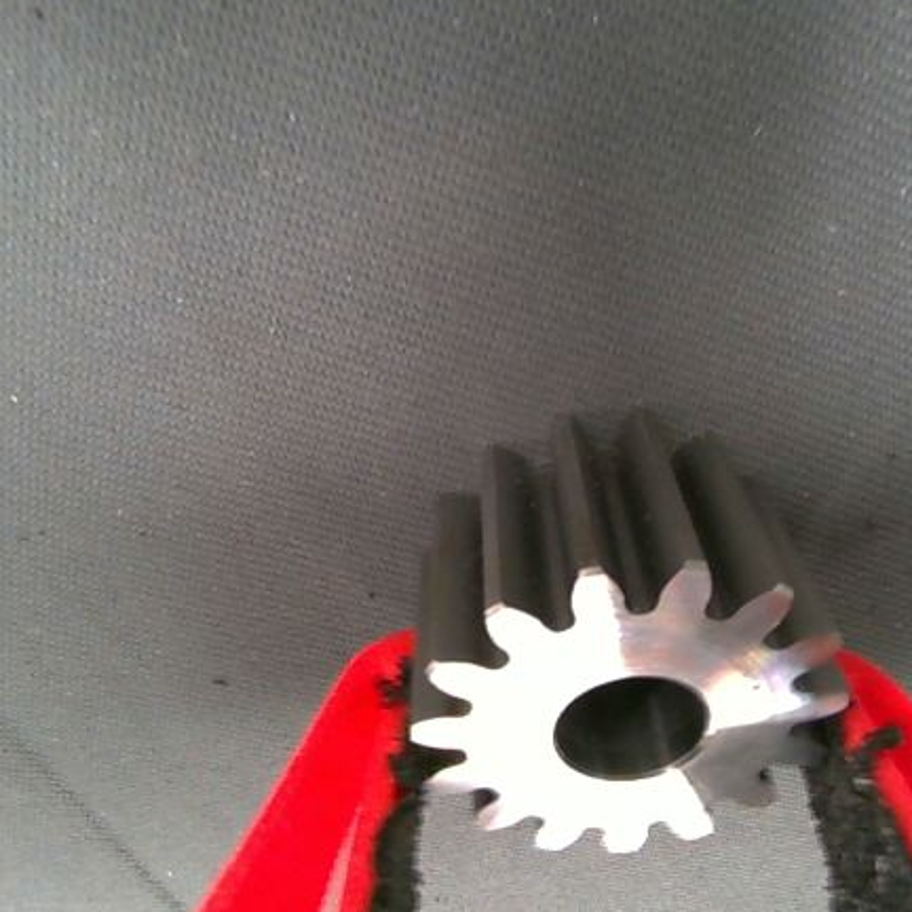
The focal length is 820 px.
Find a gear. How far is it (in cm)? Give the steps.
Pixel: (634, 710)
Edge pixels: (543, 474), (682, 837)
Size in the image = sqrt((682 - 543)^2 + (837 - 474)^2) = 389 px
Actual size: about 4.1 cm
Distance = focal length * actual size / size in the image = 820 * 4.1 / 389 = 8.6 cm
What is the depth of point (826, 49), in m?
0.07
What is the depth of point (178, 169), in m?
0.07
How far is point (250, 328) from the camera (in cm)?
7.8
